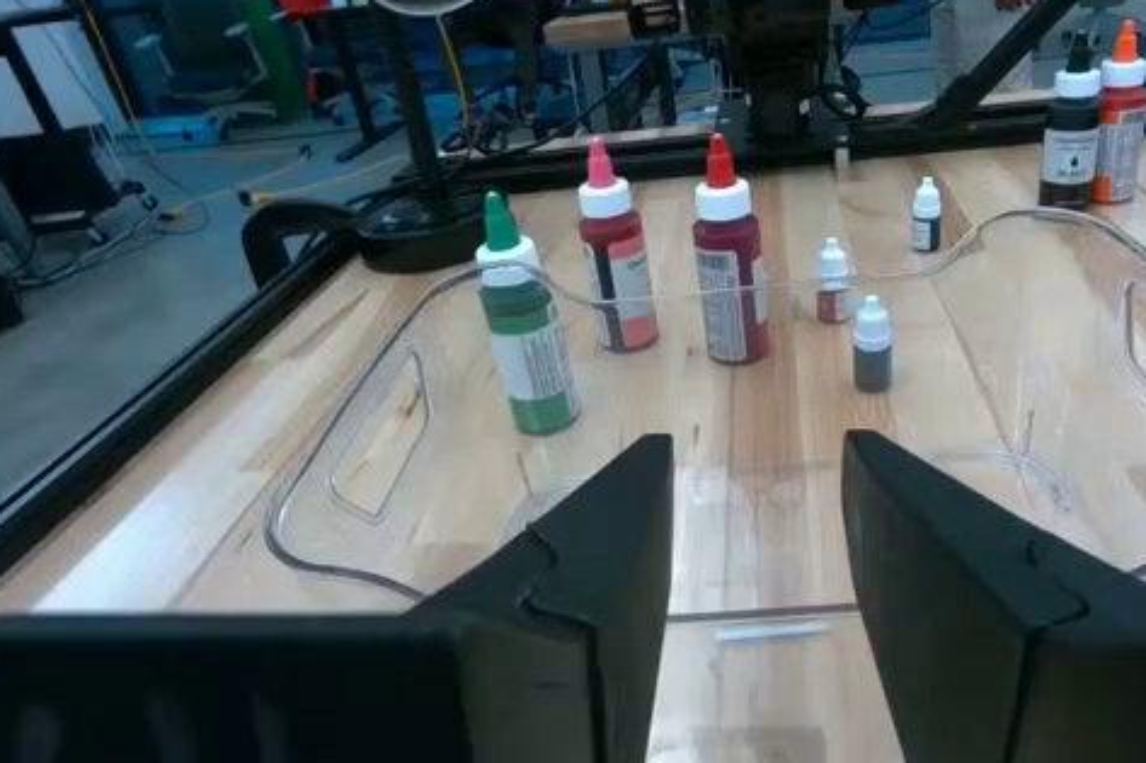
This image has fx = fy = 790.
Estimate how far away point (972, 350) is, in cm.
41.4
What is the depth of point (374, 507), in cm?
36.0
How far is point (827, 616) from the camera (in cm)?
27.5
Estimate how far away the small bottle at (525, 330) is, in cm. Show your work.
Real size: about 11.9 cm
Endpoints: (496, 195), (547, 432)
Size in the image = sqrt((547 - 496)^2 + (432 - 195)^2) = 242 px
Distance from the camera = focal length * real size / size in the image = 790 * 11.9 / 242 = 38.8 cm
